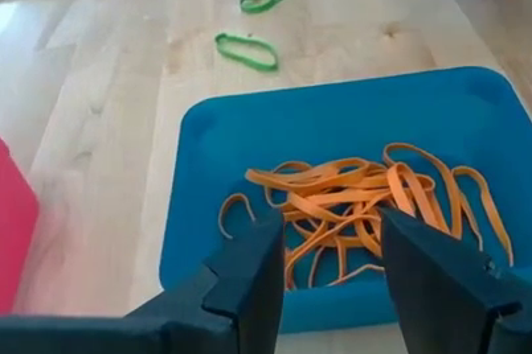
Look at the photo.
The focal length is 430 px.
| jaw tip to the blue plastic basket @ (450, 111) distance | 18.0 centimetres. |
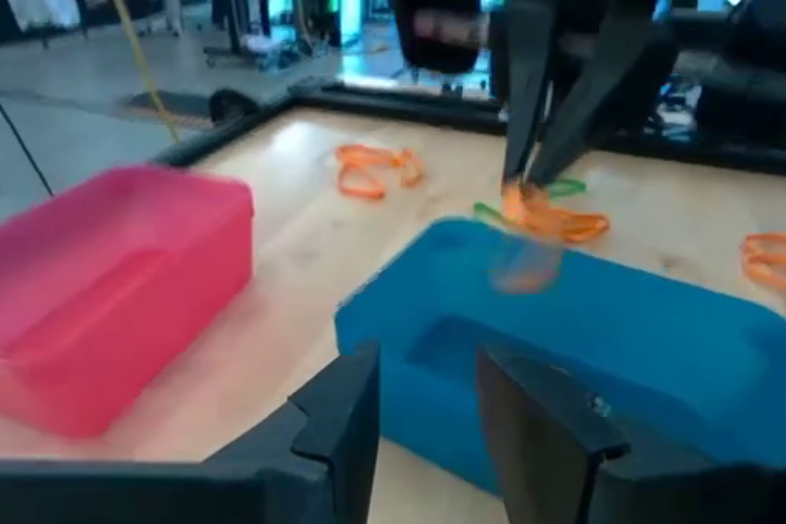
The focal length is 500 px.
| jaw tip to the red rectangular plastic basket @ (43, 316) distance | 32.4 centimetres. |
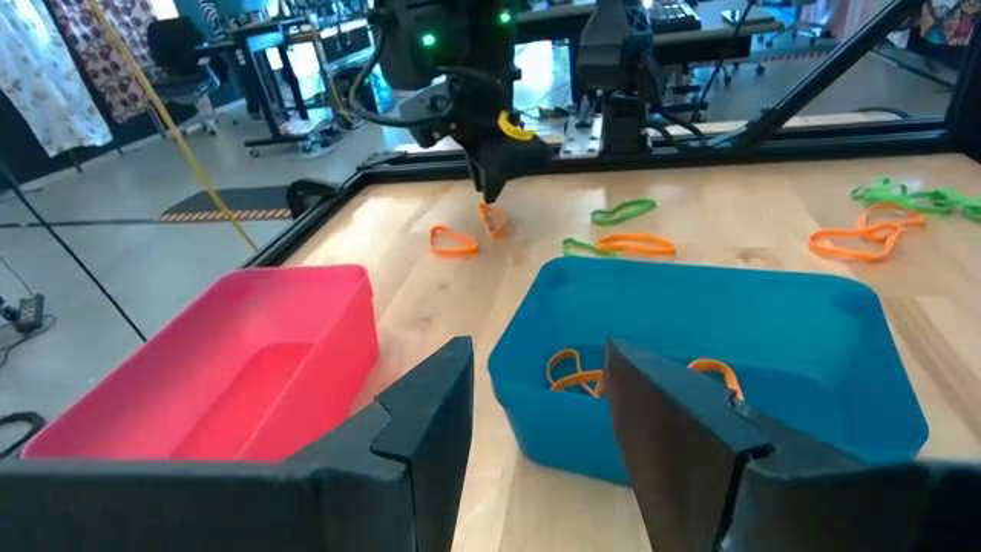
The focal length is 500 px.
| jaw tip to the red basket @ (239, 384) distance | 33.5 centimetres. |
